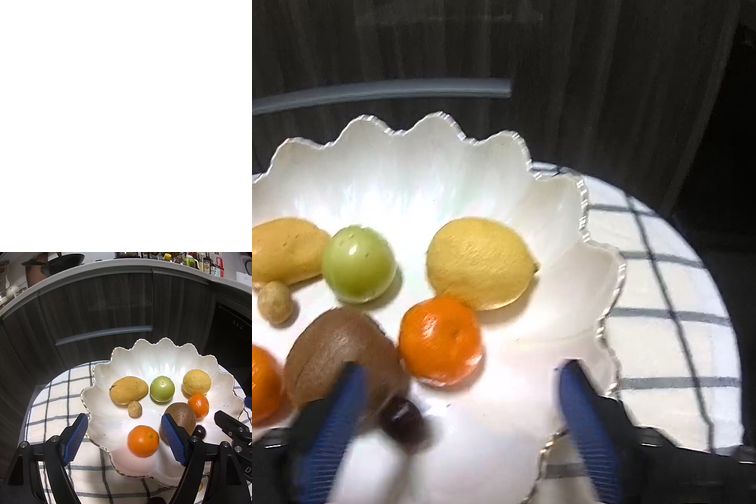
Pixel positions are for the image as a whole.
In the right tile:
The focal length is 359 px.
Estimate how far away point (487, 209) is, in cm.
25.8
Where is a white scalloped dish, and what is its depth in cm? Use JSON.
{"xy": [398, 163], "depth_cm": 27.4}
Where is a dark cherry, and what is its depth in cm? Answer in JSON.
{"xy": [402, 420], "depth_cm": 17.6}
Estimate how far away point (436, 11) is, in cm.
49.1
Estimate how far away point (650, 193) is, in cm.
75.3
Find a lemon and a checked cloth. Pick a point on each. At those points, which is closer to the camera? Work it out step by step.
Lemon: pixel (481, 262), depth ≈ 19.0 cm
Checked cloth: pixel (658, 278), depth ≈ 24.8 cm
Compare the depths: 19.0 < 24.8
Answer: lemon
